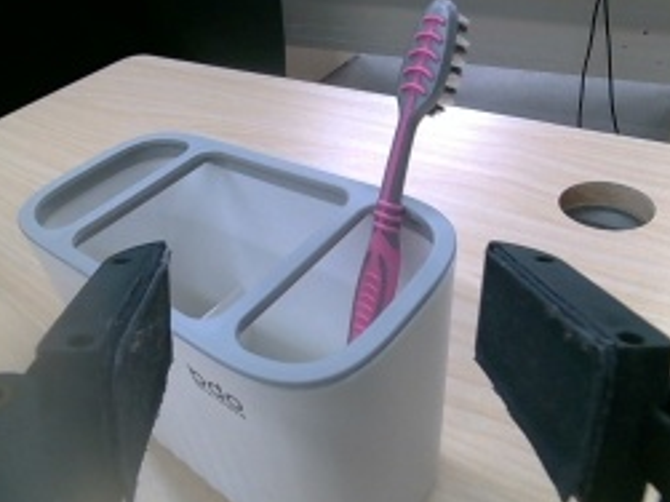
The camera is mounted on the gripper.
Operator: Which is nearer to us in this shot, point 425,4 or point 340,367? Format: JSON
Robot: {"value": "point 340,367"}
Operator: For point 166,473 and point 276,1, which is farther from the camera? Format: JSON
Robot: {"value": "point 276,1"}
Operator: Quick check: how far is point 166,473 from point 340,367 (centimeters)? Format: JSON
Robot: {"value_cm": 14.7}
